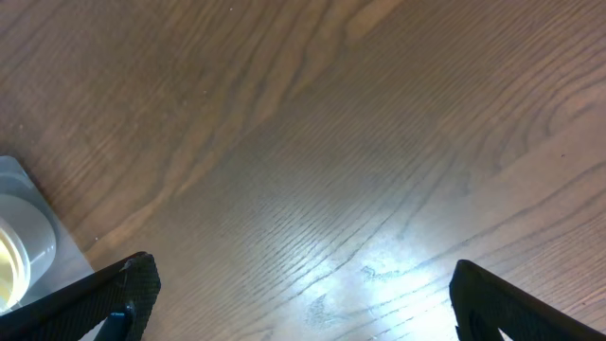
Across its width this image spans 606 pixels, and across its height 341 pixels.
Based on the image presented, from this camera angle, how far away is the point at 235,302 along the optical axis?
34.0 centimetres

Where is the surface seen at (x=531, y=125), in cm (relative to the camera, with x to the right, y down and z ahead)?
(21.3, -4.0, 28.0)

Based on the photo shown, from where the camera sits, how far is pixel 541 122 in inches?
10.97

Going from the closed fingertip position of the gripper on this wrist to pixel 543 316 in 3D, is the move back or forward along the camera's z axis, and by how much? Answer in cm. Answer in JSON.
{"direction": "back", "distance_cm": 3.4}

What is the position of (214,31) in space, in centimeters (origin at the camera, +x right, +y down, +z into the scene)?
(-7.7, -12.4, 27.6)

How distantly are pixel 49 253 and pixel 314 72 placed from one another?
0.326 metres

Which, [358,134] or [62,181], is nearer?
[358,134]

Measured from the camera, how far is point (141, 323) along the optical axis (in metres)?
0.090

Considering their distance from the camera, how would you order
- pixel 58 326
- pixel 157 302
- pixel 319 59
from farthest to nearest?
pixel 157 302 > pixel 319 59 > pixel 58 326

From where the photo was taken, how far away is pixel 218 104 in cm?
29.1

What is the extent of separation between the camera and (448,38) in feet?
0.876

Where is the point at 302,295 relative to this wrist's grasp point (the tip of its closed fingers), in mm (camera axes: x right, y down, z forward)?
(3, 102, 239)

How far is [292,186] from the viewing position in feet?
1.003

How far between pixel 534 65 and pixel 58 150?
0.461m

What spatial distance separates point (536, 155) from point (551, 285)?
141 mm

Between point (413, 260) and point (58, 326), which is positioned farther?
point (413, 260)

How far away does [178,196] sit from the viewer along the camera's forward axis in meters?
0.315

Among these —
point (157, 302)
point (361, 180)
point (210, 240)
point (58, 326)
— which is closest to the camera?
point (58, 326)

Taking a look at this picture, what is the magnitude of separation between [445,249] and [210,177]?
0.249 meters

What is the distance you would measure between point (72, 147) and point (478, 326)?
0.365 meters

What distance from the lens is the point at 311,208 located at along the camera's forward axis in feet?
1.017

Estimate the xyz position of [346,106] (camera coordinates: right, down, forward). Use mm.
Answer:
(42, -58, 285)

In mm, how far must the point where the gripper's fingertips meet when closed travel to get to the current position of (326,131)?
210

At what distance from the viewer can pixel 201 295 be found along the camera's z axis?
0.340m

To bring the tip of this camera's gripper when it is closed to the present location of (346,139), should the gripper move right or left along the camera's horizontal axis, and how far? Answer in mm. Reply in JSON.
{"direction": "right", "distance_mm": 44}

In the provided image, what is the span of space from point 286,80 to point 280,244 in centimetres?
16.6

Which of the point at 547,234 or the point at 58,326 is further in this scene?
the point at 547,234
